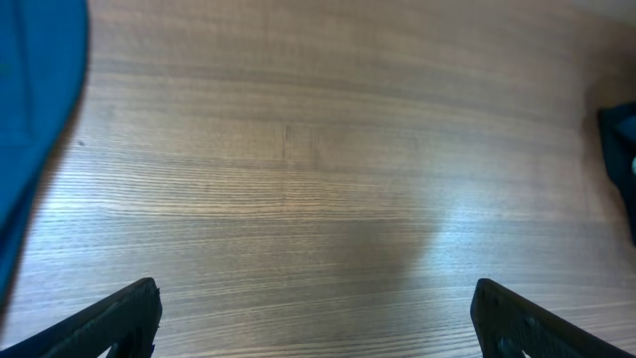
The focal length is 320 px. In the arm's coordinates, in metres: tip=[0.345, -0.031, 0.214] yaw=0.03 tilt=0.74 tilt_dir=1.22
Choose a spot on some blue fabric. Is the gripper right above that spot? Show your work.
Blue fabric: at (43, 24)
Where the gripper would land: (240, 264)
Gap right in the picture: about -0.185 m
Gap up in the picture: about 0.207 m
Picture right, in the arm's axes = (cos(yaw), sin(yaw)) = (cos(0.03), sin(0.03)) = (1.000, 0.030)
Picture up, in the arm's axes = (-sin(yaw), cos(yaw)) = (-0.030, 1.000)
Move = gap right * picture right + gap up * picture up = -0.185 * (1.000, 0.030) + 0.207 * (-0.030, 1.000) = (-0.191, 0.201) m
Target = tip + move = (0.345, -0.031) + (-0.191, 0.201) = (0.154, 0.170) m
Length of the move = sqrt((-0.191)^2 + 0.201^2) = 0.277 m
Lined up (within 0.02 m)? 0.277 >= 0.02, so no
